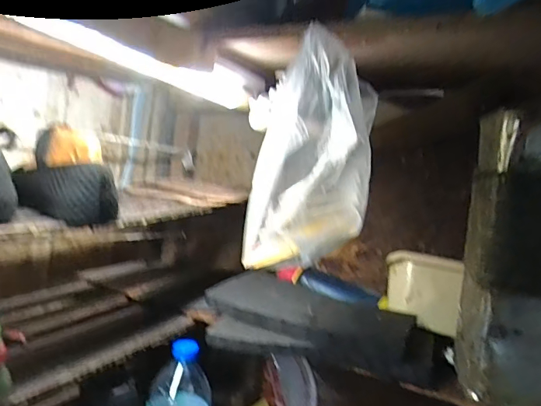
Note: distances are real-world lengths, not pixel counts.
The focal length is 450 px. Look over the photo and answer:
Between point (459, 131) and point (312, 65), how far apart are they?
0.282m

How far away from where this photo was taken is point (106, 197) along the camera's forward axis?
0.453 metres

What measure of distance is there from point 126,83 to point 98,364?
53.3 cm

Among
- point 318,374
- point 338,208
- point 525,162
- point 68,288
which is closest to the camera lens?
point 525,162

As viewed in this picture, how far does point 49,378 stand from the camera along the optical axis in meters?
0.479

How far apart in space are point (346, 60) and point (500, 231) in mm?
220

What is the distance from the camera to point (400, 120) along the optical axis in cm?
69.2

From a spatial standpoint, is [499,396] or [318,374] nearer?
[499,396]

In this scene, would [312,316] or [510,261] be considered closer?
[510,261]

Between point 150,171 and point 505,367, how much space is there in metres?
0.755

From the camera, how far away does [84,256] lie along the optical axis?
2.792ft

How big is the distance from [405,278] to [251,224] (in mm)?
265

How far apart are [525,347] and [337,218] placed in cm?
17.5

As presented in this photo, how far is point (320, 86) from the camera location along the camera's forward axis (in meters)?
0.471

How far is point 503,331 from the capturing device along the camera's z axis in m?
0.344

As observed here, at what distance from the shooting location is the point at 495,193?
1.120 feet

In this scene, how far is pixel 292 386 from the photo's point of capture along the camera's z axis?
832mm

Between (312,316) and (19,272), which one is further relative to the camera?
(19,272)

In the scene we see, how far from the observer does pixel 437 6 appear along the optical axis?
411 millimetres

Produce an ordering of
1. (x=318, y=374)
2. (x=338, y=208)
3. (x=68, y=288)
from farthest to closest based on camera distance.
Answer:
1. (x=318, y=374)
2. (x=68, y=288)
3. (x=338, y=208)

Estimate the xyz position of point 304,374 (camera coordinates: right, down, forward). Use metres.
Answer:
(0.061, 0.309, 0.817)

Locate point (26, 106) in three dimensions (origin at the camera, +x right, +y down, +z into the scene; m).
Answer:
(-0.388, -0.152, 0.718)

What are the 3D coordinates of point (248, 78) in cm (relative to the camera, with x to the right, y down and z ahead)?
(-3.1, -17.5, 63.8)
